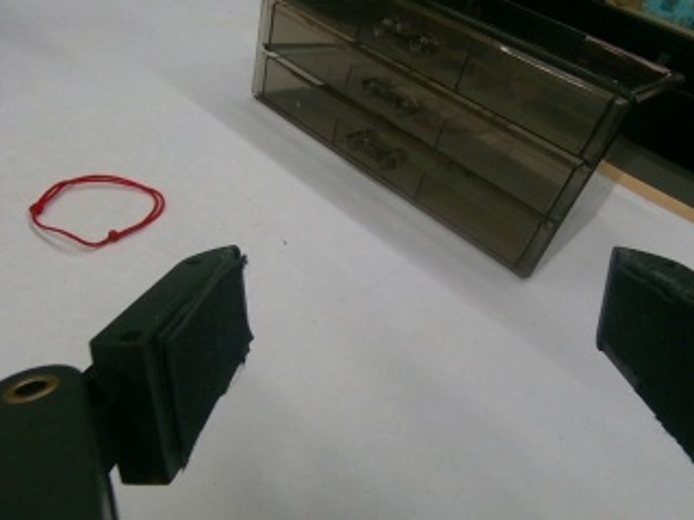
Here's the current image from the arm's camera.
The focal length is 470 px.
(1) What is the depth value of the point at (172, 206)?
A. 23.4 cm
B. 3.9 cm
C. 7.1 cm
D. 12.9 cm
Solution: A
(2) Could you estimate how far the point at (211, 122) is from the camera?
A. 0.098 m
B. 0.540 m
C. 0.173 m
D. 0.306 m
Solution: D
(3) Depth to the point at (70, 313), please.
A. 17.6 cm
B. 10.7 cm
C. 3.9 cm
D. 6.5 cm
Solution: A
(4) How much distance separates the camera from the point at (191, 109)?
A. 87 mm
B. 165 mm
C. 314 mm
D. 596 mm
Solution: C
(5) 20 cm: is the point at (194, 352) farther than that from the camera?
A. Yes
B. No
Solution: B
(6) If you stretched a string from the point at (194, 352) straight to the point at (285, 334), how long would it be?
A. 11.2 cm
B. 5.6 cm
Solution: A
